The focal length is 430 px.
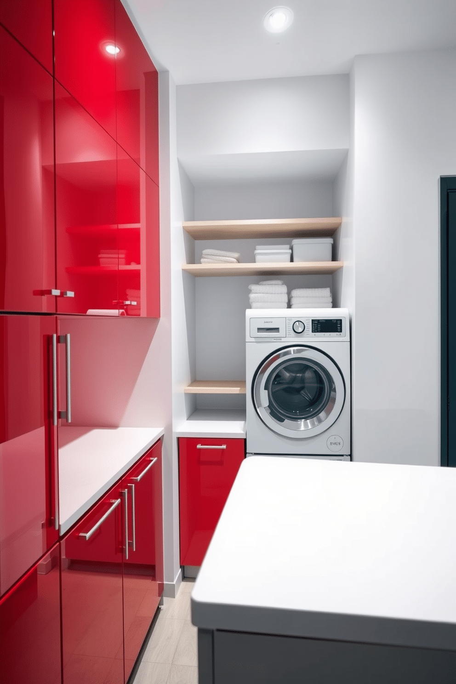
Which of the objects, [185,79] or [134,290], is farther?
[185,79]

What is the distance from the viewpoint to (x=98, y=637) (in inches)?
55.3

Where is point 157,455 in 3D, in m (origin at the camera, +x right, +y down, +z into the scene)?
(-0.36, 0.59, 2.22)

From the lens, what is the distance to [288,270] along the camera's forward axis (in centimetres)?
269

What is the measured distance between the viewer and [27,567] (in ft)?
3.35

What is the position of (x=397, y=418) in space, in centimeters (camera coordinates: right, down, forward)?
(90, 41, 229)

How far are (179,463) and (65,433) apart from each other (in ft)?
2.06

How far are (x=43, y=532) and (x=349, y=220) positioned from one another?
6.84 feet

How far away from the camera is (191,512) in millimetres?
2443

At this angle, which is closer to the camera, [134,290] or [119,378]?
[134,290]

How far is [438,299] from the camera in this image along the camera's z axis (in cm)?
226

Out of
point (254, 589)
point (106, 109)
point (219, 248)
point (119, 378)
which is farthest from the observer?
point (219, 248)

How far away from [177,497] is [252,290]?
1320 millimetres

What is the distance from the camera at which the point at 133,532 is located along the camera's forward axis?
1.77m

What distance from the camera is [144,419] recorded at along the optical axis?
2359 mm

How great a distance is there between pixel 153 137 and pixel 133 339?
1.07 m

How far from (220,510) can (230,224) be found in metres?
1.66

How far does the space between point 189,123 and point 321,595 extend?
8.21ft

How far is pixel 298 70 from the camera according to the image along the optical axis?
2387mm

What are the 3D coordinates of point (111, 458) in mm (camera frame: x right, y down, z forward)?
(-480, 482, 1782)

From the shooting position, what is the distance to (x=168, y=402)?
235cm

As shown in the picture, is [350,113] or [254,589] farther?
[350,113]

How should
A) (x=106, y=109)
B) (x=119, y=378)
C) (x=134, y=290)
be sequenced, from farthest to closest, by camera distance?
(x=119, y=378) → (x=134, y=290) → (x=106, y=109)
